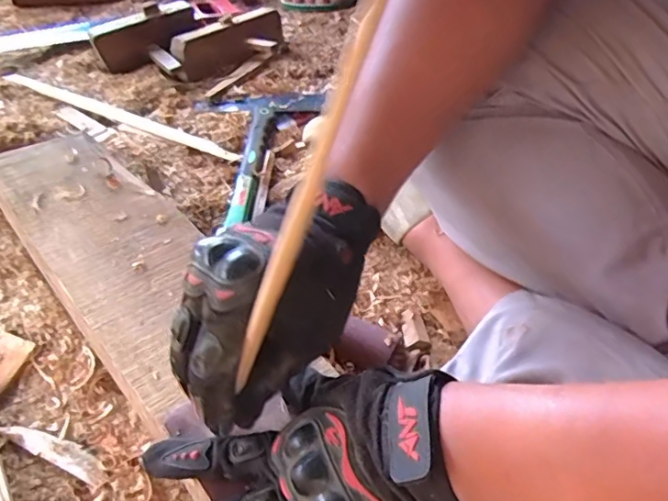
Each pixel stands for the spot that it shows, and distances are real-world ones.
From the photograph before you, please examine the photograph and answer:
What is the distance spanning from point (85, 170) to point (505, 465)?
484mm

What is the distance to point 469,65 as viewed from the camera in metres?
0.367

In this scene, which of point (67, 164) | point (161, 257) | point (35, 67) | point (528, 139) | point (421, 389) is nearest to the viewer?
point (421, 389)

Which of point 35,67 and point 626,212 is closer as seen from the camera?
point 626,212

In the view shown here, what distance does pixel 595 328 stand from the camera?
0.374 meters

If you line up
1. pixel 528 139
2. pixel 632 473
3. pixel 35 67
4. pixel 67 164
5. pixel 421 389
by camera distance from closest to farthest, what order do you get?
pixel 632 473 → pixel 421 389 → pixel 528 139 → pixel 67 164 → pixel 35 67

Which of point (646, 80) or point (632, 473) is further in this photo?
point (646, 80)

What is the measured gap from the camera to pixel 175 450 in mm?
338

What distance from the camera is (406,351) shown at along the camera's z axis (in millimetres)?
468

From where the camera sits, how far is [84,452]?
16.51 inches

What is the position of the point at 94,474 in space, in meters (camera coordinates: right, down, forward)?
(-0.176, 0.165, 0.408)

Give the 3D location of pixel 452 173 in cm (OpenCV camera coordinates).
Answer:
(8.6, -5.5, 40.1)

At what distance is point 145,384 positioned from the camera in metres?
0.386

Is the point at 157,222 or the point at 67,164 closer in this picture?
the point at 157,222

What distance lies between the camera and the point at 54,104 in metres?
0.695

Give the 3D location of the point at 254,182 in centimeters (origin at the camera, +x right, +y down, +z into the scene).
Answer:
(-8.6, -7.4, 60.0)

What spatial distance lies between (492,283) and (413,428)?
0.228 metres

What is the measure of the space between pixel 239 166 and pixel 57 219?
0.201 meters

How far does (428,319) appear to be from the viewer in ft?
1.659

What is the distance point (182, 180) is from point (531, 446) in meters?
0.467

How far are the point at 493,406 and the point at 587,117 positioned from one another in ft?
0.772

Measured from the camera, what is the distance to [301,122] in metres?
0.710

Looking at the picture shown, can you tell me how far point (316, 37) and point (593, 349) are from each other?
72.1 centimetres
